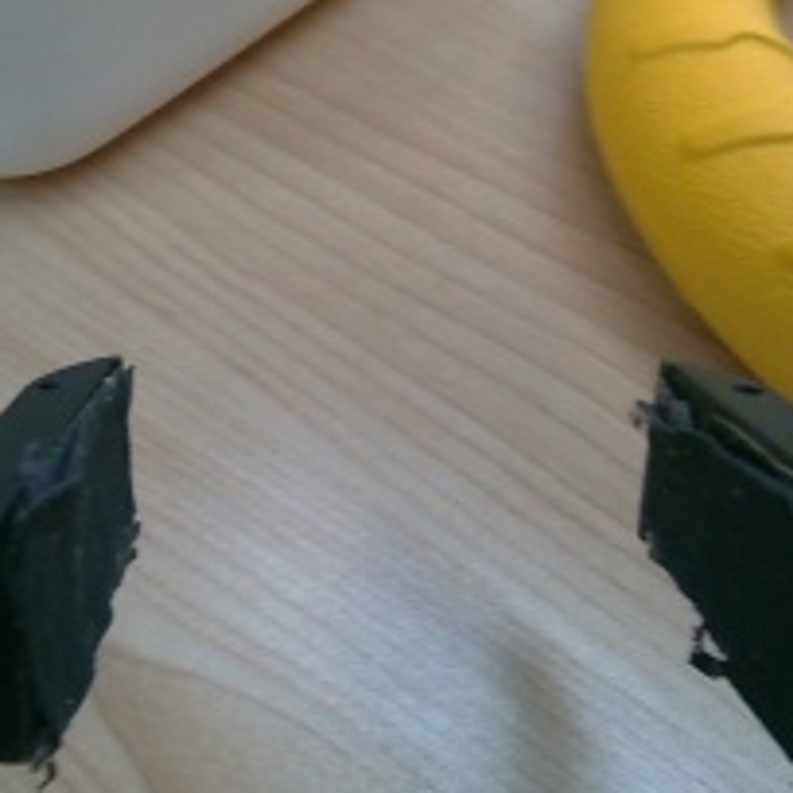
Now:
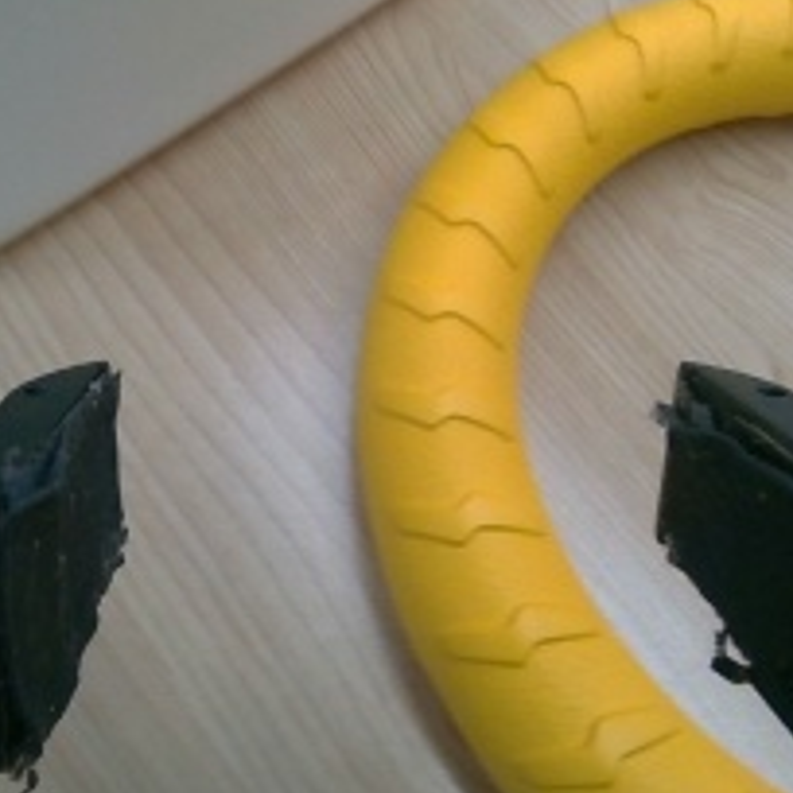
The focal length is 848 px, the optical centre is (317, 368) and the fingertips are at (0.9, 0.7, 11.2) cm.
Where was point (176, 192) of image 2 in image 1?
[288, 85]
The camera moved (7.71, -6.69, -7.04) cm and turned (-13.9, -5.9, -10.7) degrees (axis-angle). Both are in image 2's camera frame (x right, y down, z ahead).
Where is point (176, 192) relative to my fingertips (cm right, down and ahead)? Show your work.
Same point in image 1: (288, 85)
Lens distortion: small
Corrected for the turn = (288, 85) rotated by (13.9, 5.9, 10.7) degrees = (458, -162)
Parallax in y = -162 - 192 = -354 px
Pixels from centre = -162 - 368 = -530 px
Depth = (focal length * move down - pixels from centre * move ahead) / parallax = (848 * (-6.69) - (-530) * (-7.04)) / (-354) = (-5673.12 - 3731.2) / (-354) = -9404.32 / (-354) = 26.6 cm
Right of the camera = (x - centre x) * depth / focal length = (176 - 317) * 26.6 / 848 = -4.4 cm
Down from the camera = (y - centre y) * depth / focal length = (192 - 368) * 26.6 / 848 = -5.5 cm
From the fingertips = (right, down, depth) - fingertips = (-4.4, -5.5, 26.6) - (0.9, 0.7, 11.2) = (-5.3, -6.2, 15.4) cm
If I closed now, would that point be between the fingertips? no
